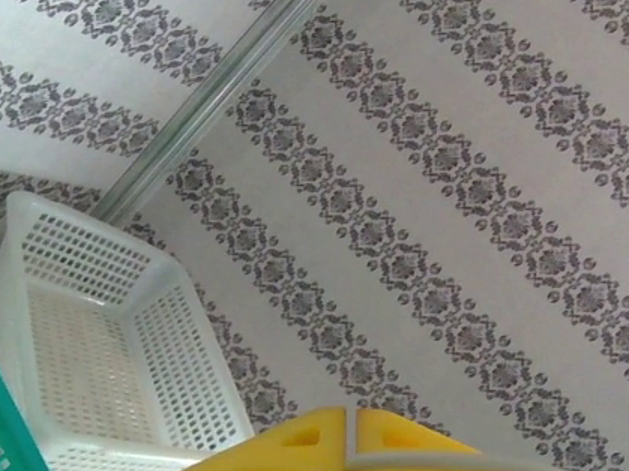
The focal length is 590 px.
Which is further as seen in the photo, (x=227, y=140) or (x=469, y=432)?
(x=227, y=140)

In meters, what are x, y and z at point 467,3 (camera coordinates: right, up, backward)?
(0.191, 0.290, -0.722)

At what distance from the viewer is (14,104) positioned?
63.7cm

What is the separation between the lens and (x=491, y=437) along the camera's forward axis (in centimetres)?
70.2

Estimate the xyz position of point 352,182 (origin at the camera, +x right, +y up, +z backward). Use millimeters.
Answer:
(50, 70, -772)

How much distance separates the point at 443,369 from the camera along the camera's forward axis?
0.724 metres

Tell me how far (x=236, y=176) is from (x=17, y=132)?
0.910 feet

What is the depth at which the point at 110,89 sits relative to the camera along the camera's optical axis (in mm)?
714

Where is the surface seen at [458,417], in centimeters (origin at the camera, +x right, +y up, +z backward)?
(17.7, -22.3, -71.7)

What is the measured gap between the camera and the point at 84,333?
75.5cm

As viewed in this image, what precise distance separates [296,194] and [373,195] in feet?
0.350

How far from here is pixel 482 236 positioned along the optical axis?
0.711 meters

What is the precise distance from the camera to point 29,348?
524 millimetres

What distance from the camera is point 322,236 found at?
786mm

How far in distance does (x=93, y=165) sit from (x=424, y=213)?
1.454ft

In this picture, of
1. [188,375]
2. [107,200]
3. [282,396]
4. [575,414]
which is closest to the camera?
[575,414]

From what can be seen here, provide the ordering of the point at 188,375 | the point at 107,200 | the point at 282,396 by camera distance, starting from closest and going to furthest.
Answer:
the point at 188,375 → the point at 282,396 → the point at 107,200

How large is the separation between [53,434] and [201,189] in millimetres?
441

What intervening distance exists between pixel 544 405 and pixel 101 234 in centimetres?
58.8

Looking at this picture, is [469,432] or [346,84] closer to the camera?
[469,432]

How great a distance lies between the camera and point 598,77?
666 millimetres

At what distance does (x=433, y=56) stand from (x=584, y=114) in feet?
0.650

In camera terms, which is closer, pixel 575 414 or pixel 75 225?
pixel 575 414
